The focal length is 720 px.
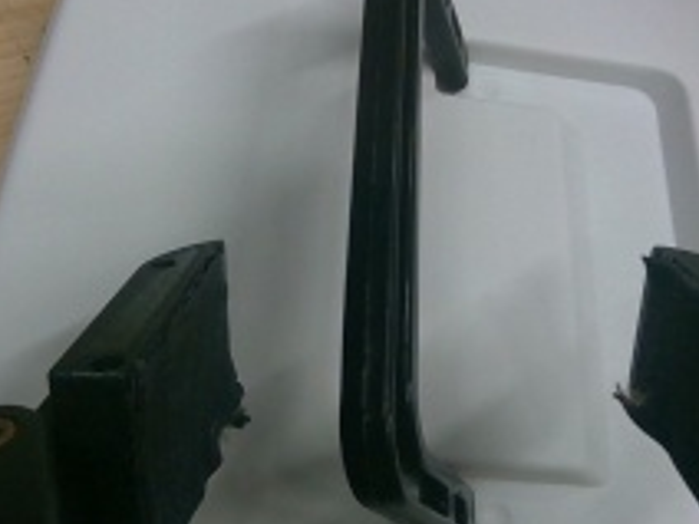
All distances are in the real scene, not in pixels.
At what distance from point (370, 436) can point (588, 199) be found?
0.095m

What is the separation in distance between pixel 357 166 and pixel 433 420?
53 millimetres

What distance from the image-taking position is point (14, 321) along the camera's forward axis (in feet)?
0.429

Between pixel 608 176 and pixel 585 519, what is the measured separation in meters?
0.076

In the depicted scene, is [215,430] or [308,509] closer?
[215,430]

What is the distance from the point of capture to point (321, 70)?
162mm

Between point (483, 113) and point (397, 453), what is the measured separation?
98mm

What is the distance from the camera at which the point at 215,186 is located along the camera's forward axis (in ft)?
0.483

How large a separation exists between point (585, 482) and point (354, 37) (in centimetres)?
10.8

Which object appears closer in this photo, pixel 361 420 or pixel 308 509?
pixel 361 420

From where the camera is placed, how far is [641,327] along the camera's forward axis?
0.316 feet

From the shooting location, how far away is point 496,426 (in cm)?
13.0

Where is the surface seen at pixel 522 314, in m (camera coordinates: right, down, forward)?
(0.034, 0.010, 0.140)

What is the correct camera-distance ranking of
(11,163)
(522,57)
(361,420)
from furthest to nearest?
1. (522,57)
2. (11,163)
3. (361,420)

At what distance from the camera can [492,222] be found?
0.488ft

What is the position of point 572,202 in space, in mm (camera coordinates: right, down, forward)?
(49, -13, 155)

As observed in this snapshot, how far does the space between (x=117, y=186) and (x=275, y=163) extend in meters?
0.032

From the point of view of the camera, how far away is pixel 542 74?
0.172 m

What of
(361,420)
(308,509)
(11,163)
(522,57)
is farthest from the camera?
(522,57)

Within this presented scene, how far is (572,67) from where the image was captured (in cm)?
17.1

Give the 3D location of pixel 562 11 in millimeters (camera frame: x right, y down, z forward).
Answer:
(53, -62, 176)

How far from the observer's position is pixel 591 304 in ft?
0.474

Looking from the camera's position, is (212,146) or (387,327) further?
(212,146)
